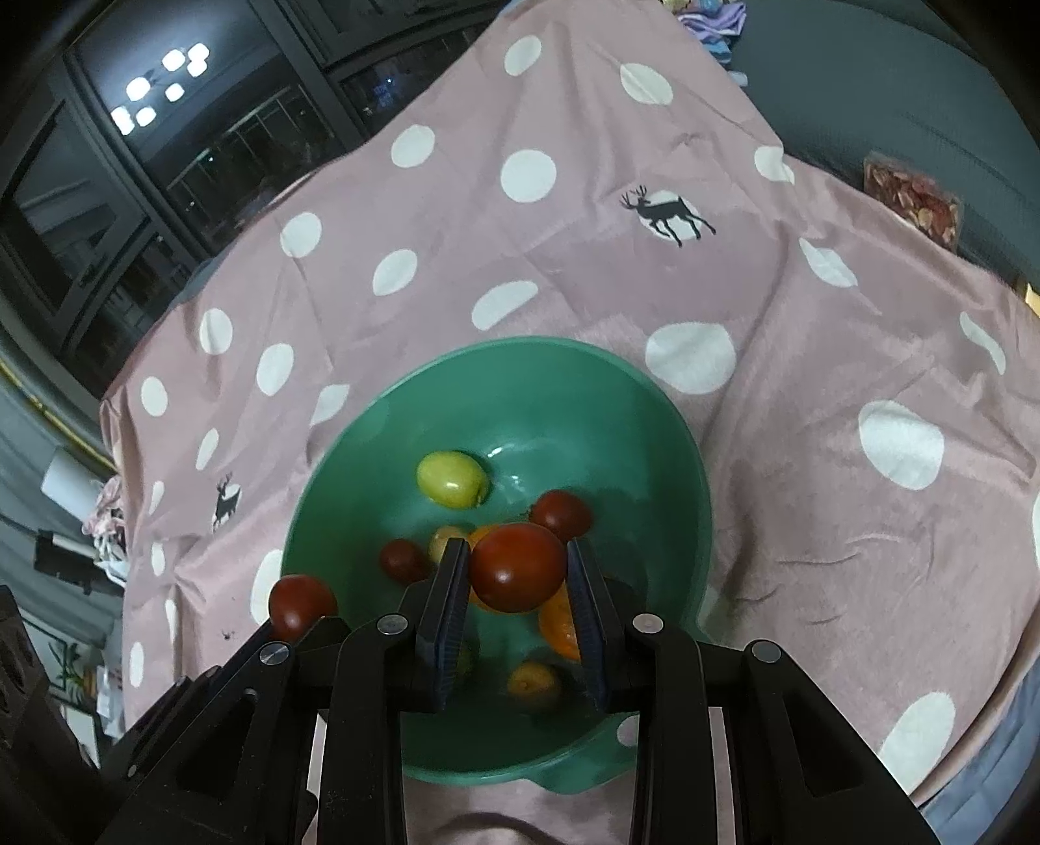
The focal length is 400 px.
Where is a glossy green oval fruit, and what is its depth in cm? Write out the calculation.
Pixel: (453, 480)
Endpoints: (416, 480), (488, 480)
Apparent size = 488 − 416 = 72 px
Actual size ≈ 4.5 cm
Depth = focal length × actual size ÷ apparent size = 400 × 4.5 ÷ 72 = 25.0 cm
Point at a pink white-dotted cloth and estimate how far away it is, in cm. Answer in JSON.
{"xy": [586, 180], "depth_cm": 36.7}
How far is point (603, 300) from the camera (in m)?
0.312
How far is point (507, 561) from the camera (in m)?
0.111
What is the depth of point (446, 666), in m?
0.074
